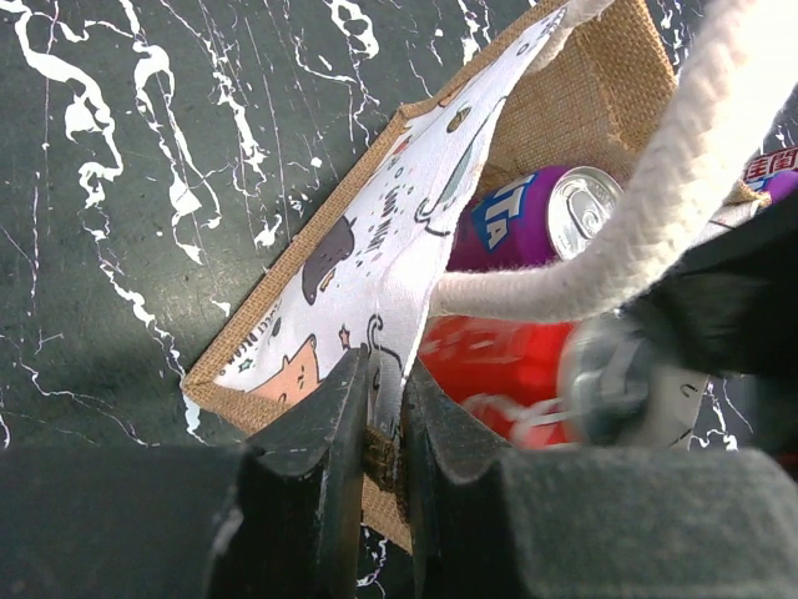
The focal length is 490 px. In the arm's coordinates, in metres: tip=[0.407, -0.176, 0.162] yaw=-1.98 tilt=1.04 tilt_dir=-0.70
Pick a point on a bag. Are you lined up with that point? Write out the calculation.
Bag: at (353, 281)
Going straight down, the gripper lands at: (279, 360)
Offset right in the image ~ -0.002 m
Offset up in the image ~ 0.028 m
Image right, in the arm's axes = (cos(yaw), sin(yaw)) = (cos(-1.98), sin(-1.98)) = (-0.398, -0.917)
Image up, in the arm's axes = (-sin(yaw), cos(yaw)) = (0.917, -0.398)
Move = offset right * image right + offset up * image up = -0.002 * (-0.398, -0.917) + 0.028 * (0.917, -0.398) = (0.026, -0.009) m
New position = tip + move = (0.407, -0.176) + (0.026, -0.009) = (0.433, -0.185) m
Length of the move = sqrt(0.026**2 + (-0.009)**2) = 0.028 m
Lined up (within 0.02 m)? 0.028 >= 0.02, so no
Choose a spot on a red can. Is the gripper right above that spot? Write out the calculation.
Red can: at (496, 367)
Going straight down, the gripper lands at: (279, 360)
Offset right in the image ~ 0.033 m
Offset up in the image ~ -0.001 m
Image right, in the arm's axes = (cos(yaw), sin(yaw)) = (cos(-1.98), sin(-1.98)) = (-0.398, -0.917)
Image up, in the arm's axes = (-sin(yaw), cos(yaw)) = (0.917, -0.398)
Move = offset right * image right + offset up * image up = 0.033 * (-0.398, -0.917) + (-0.001) * (0.917, -0.398) = (-0.014, -0.030) m
New position = tip + move = (0.407, -0.176) + (-0.014, -0.030) = (0.393, -0.206) m
Length of the move = sqrt((-0.014)**2 + (-0.030)**2) = 0.033 m
Lined up (within 0.02 m)? 0.033 >= 0.02, so no
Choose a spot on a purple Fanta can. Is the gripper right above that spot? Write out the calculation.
Purple Fanta can: at (541, 219)
Going straight down, the gripper lands at: (279, 360)
Offset right in the image ~ 0.089 m
Offset up in the image ~ 0.063 m
Image right, in the arm's axes = (cos(yaw), sin(yaw)) = (cos(-1.98), sin(-1.98)) = (-0.398, -0.917)
Image up, in the arm's axes = (-sin(yaw), cos(yaw)) = (0.917, -0.398)
Move = offset right * image right + offset up * image up = 0.089 * (-0.398, -0.917) + 0.063 * (0.917, -0.398) = (0.022, -0.107) m
New position = tip + move = (0.407, -0.176) + (0.022, -0.107) = (0.429, -0.283) m
Length of the move = sqrt(0.022**2 + (-0.107)**2) = 0.109 m
Lined up (within 0.02 m)? 0.109 >= 0.02, so no
